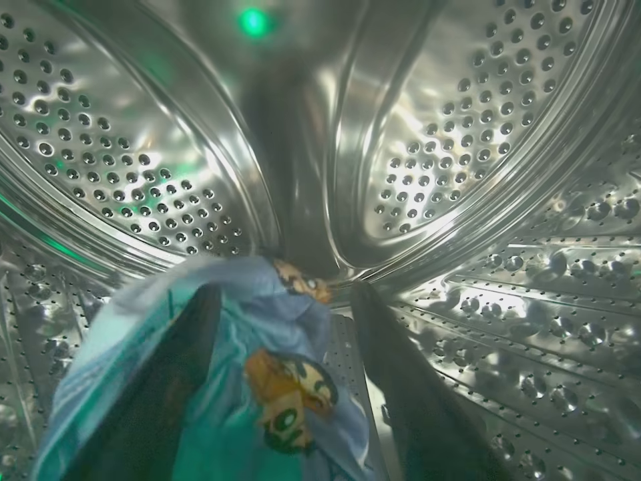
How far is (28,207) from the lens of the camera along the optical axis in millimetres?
202

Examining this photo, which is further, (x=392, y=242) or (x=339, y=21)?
(x=392, y=242)

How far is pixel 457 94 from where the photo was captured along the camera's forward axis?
0.215 meters

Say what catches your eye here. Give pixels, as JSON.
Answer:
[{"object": "washing machine", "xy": [87, 147]}]

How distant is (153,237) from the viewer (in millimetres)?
241

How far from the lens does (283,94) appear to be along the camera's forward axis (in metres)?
0.202

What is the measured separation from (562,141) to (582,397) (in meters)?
0.149

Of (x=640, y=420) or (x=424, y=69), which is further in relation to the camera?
(x=424, y=69)

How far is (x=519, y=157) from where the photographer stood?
228 mm

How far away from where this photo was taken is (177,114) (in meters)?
0.204

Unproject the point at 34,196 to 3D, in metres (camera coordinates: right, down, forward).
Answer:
(-0.196, -0.030, 0.203)

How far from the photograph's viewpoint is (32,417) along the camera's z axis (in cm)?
16.8

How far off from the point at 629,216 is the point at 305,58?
20.3cm

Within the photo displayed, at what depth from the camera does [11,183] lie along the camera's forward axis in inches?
7.62

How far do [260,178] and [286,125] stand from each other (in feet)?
0.140

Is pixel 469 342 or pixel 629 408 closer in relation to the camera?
pixel 629 408

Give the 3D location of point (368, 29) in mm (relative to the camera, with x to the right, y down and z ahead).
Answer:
(27, -121, 185)
